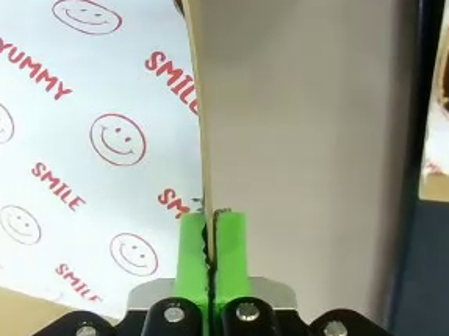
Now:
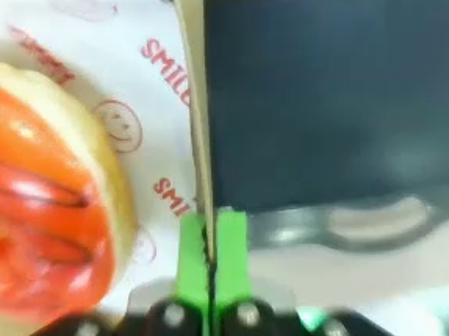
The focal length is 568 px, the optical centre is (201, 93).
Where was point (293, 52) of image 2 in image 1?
out of view
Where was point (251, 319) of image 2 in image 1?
on the gripper
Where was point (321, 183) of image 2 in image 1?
out of view
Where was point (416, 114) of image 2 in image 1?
out of view
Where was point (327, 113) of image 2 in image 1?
out of view
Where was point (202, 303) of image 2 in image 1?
on the gripper
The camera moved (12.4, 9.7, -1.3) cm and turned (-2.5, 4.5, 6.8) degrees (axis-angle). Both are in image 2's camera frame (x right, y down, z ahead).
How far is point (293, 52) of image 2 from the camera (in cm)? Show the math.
Same point in image 1: out of view, so can't triangulate
Estimated depth ≈ 40.1 cm
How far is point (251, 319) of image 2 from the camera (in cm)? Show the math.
Same point in image 1: it moves with the camera, so can't triangulate
Estimated depth ≈ 10.4 cm
